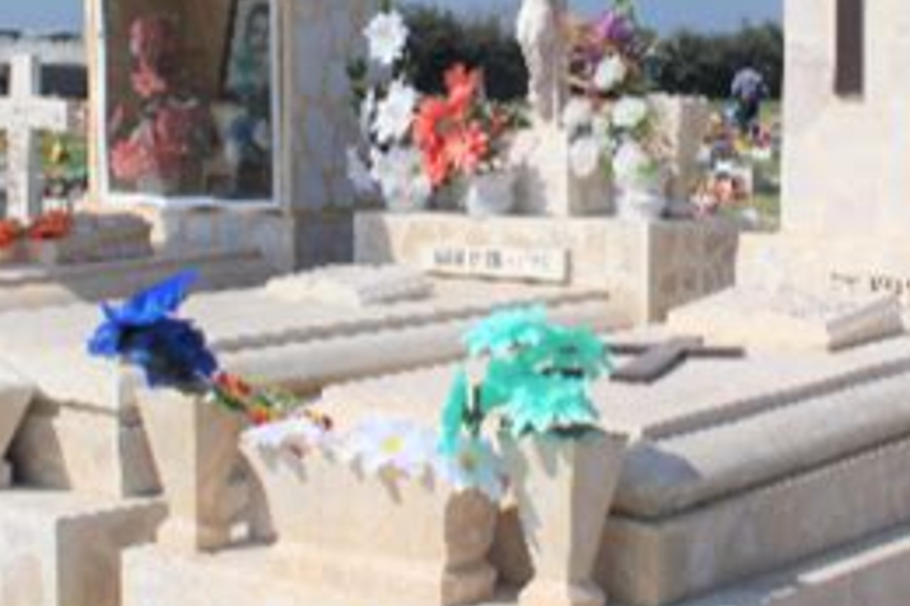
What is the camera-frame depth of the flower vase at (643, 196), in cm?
885.9
